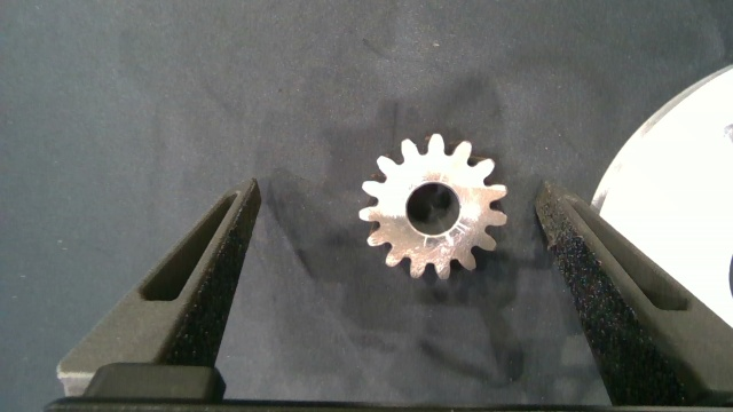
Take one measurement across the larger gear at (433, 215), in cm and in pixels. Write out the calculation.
Actual span ≈ 4.2 cm
Edge pixels: (431, 262), (437, 134)
Span in the image = √((437 - 431)² + (262 - 134)²) = 128 px
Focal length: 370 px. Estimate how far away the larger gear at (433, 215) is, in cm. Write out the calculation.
Depth = focal length · actual span / span in the image = 370 · 4.2 / 128 = 12.1 cm
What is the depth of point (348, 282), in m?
0.138
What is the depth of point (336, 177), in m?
0.132
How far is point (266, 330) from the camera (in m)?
0.144
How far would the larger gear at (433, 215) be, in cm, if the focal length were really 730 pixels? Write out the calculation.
Depth = focal length · actual span / span in the image = 730 · 4.2 / 128 = 24.0 cm
